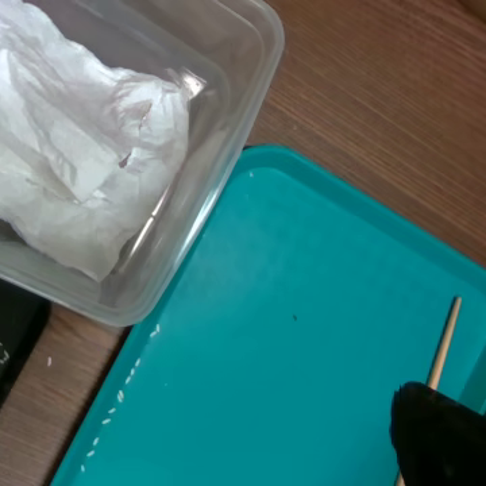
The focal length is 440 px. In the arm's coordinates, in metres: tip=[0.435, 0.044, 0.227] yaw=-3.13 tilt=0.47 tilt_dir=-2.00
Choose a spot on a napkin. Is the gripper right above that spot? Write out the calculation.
Napkin: at (50, 122)
Spot straight below the gripper: (126, 300)
Error right in the picture ≈ -0.042 m
Error up in the picture ≈ 0.098 m
Picture right, in the arm's axes = (cos(yaw), sin(yaw)) = (cos(-3.13), sin(-3.13)) = (-1.000, -0.012)
Picture up, in the arm's axes = (-sin(yaw), cos(yaw)) = (0.012, -1.000)
Move = error right · picture right + error up · picture up = -0.042 · (-1.000, -0.012) + 0.098 · (0.012, -1.000) = (0.043, -0.097) m
New position = tip + move = (0.435, 0.044) + (0.043, -0.097) = (0.478, -0.053) m
Distance to move = √(0.043² + (-0.097)²) = 0.106 m
Lined up (within 0.02 m)? 0.106 ≥ 0.02, so no
